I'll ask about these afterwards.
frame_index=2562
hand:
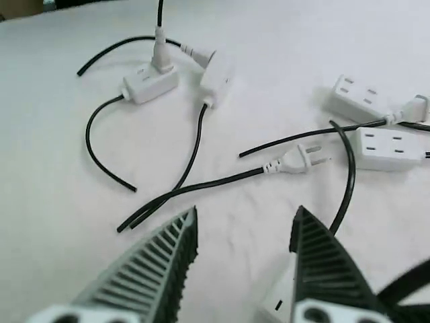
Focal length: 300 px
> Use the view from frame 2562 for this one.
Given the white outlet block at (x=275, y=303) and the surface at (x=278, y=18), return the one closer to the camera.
white outlet block at (x=275, y=303)
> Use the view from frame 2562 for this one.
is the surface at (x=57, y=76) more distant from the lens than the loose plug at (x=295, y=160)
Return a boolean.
True
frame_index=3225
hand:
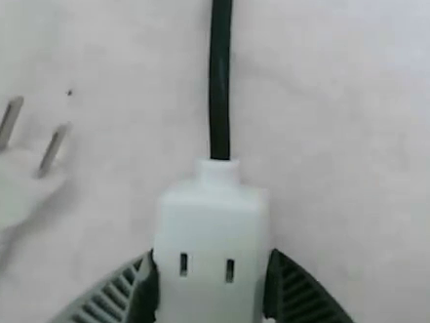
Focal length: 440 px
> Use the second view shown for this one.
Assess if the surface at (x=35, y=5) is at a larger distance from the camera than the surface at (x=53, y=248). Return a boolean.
False
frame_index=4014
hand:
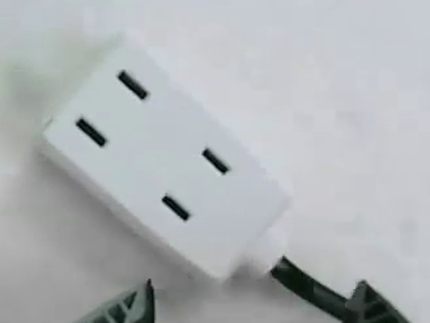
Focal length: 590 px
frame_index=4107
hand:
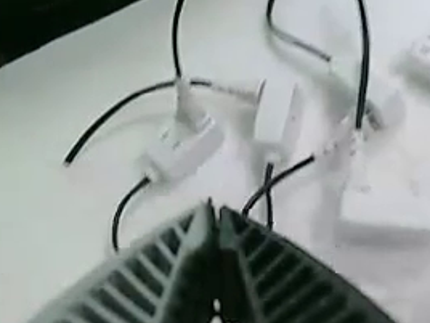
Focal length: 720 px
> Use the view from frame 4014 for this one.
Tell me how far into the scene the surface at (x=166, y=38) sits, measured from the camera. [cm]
14.4
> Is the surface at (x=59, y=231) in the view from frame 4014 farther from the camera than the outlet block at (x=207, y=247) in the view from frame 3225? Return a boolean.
True
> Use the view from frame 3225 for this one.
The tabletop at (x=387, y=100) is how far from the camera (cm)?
12.0
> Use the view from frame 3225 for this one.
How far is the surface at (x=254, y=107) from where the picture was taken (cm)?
11.9
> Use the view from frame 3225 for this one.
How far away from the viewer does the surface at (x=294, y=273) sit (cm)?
11.6
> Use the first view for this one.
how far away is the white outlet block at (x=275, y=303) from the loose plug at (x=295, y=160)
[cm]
10.8
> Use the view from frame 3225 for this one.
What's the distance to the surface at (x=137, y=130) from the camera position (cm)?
12.0
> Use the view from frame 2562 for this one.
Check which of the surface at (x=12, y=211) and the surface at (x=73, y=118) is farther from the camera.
surface at (x=73, y=118)
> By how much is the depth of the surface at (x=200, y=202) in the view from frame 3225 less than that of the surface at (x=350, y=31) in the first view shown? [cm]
21.8
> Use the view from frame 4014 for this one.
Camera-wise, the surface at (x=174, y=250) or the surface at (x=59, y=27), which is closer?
surface at (x=174, y=250)
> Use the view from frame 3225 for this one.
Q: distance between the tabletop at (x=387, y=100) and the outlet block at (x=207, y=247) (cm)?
6.1
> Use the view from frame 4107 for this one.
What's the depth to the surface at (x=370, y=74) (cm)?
42.6
